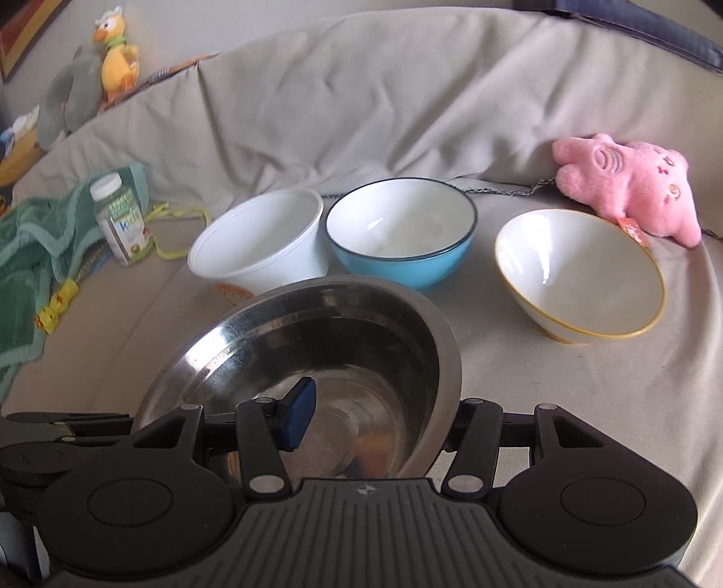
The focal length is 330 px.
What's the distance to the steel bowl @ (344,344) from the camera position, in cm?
16.2 centimeters

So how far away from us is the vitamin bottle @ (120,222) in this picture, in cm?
43.3 centimeters

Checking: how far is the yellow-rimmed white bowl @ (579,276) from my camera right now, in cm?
27.8 centimeters

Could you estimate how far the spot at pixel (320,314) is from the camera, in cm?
16.3 centimeters

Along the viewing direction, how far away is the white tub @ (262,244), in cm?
37.4 centimeters

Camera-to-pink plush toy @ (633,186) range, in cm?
31.7 centimeters

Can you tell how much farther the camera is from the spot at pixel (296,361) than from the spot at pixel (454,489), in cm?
11.4 centimeters

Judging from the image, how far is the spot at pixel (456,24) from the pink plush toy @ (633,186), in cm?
32.0 centimeters

